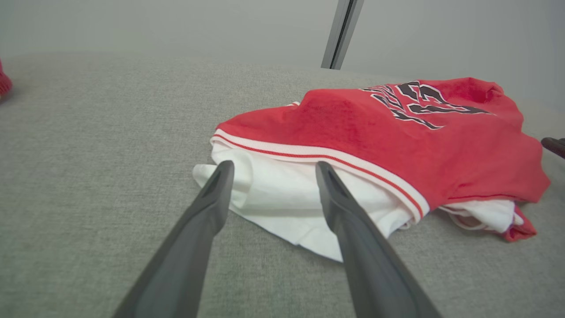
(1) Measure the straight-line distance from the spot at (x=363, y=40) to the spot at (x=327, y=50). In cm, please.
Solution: Straight line: 10.5 centimeters.
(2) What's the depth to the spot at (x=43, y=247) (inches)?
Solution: Close to 4.2 inches.
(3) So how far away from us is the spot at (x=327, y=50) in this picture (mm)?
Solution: Close to 644 millimeters.
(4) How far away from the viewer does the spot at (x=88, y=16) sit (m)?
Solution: It's roughly 0.525 meters from the lens.
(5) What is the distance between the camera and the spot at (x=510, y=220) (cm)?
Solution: Its depth is about 13.4 centimeters.
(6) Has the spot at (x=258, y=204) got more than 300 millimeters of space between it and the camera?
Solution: no
